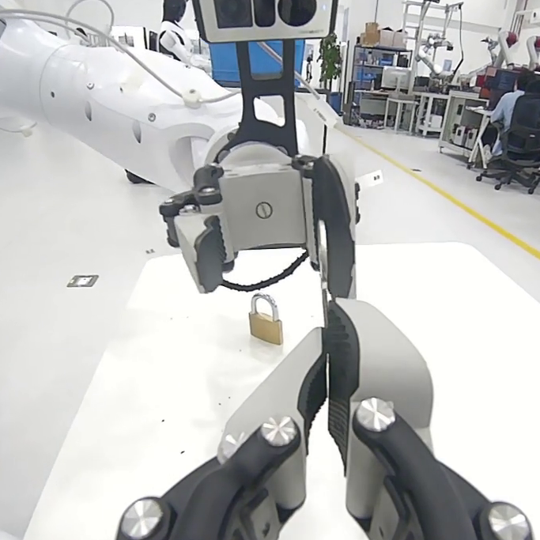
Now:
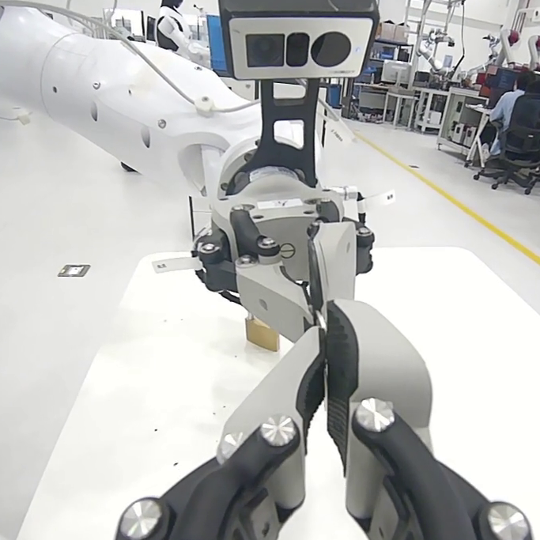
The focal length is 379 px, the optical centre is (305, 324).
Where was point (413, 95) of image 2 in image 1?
[414, 100]
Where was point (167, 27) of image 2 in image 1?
[168, 41]
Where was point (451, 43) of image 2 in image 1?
[450, 47]
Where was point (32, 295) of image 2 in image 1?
[41, 305]
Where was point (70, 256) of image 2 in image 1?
[78, 267]
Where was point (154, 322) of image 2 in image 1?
[158, 321]
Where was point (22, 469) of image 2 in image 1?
[33, 474]
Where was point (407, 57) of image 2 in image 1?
[406, 62]
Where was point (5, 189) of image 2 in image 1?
[13, 203]
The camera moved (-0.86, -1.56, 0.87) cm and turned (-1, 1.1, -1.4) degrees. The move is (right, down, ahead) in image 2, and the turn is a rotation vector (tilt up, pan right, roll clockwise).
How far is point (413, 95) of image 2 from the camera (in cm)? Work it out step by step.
Match in image 1: (414, 100)
Lens distortion: small
Without the rotation = (414, 100) rotated by (1, -1.1, 1.4) degrees = (413, 95)
Parallax in x = 413 − 413 = 0 px, too small to triangulate
Estimated depth ≈ 560.0 cm
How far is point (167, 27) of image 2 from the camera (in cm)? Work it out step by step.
Match in image 1: (168, 41)
Lens distortion: too large to triangulate
Estimated depth ≈ 228.3 cm
